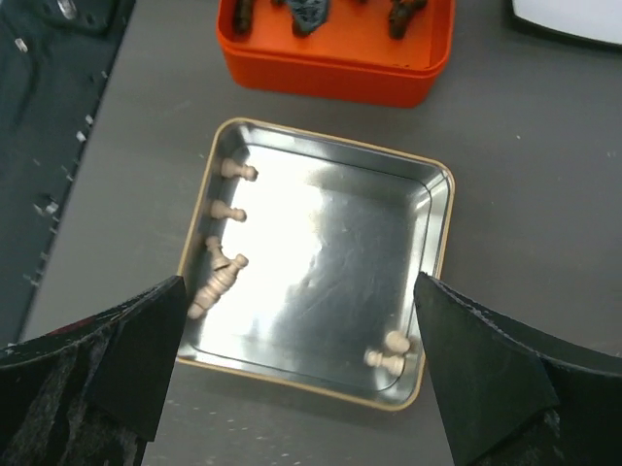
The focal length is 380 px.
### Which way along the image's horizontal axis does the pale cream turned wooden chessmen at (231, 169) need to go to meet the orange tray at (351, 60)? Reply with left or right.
Right.

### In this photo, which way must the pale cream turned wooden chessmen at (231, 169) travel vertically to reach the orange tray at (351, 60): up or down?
Up.

